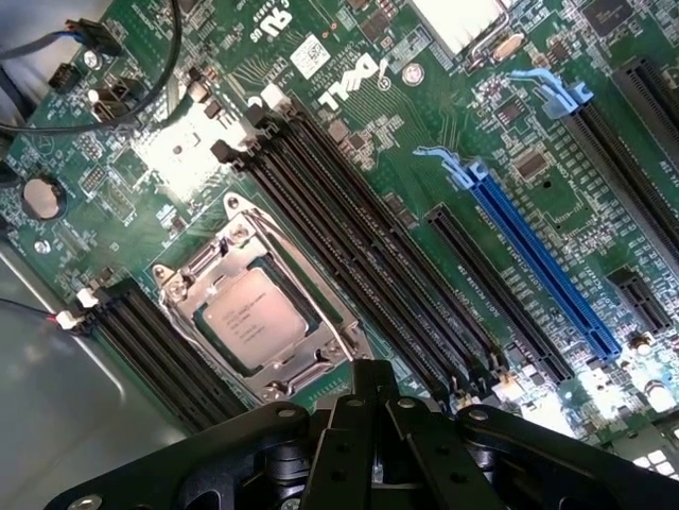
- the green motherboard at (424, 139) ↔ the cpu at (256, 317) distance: 10.9 centimetres
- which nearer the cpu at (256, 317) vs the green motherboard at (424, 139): the green motherboard
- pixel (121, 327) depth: 22.1 centimetres
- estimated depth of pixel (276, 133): 17.2 centimetres
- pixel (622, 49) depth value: 14.5 centimetres
